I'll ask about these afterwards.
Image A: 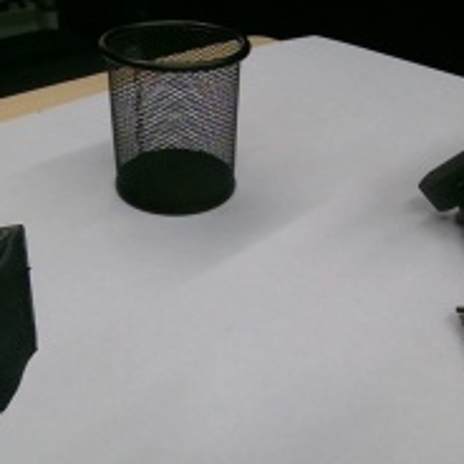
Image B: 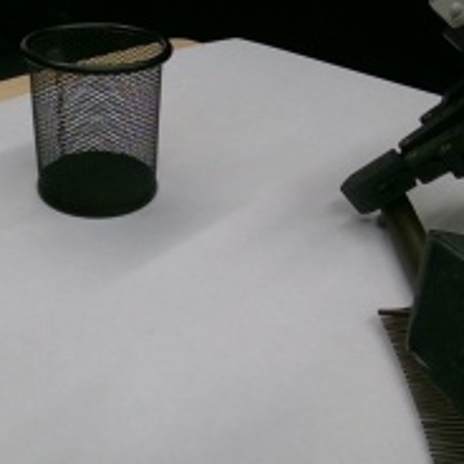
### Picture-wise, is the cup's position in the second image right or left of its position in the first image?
Left.

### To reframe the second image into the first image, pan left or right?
Left.

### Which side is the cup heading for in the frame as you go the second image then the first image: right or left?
Right.

